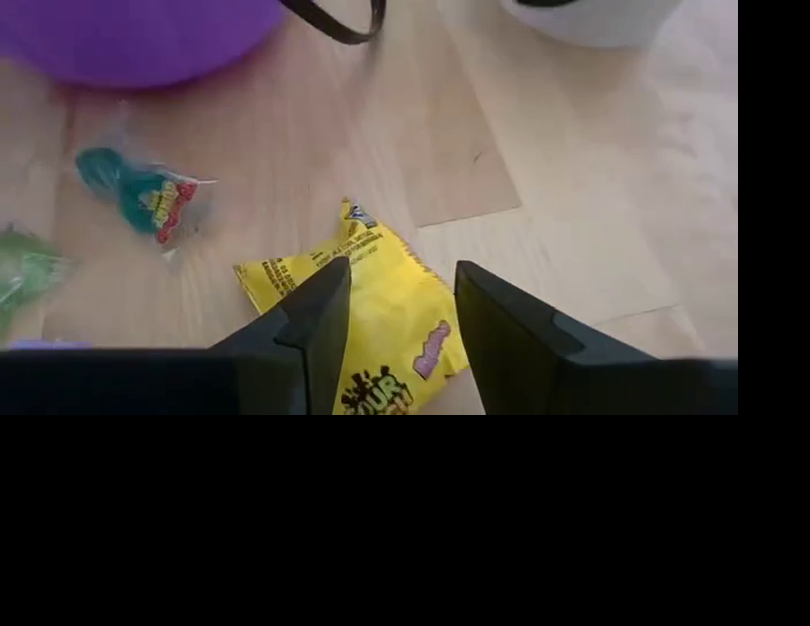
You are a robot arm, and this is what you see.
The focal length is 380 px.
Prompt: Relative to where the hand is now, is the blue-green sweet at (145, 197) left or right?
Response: Confirmed: left.

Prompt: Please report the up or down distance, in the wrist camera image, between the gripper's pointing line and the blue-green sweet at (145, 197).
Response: About 0.4 inches up.

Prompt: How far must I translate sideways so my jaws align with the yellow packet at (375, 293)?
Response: Something like 0.4 inches to the left.

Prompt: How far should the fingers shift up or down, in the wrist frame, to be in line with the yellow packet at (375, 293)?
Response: Roughly 0.6 inches down.

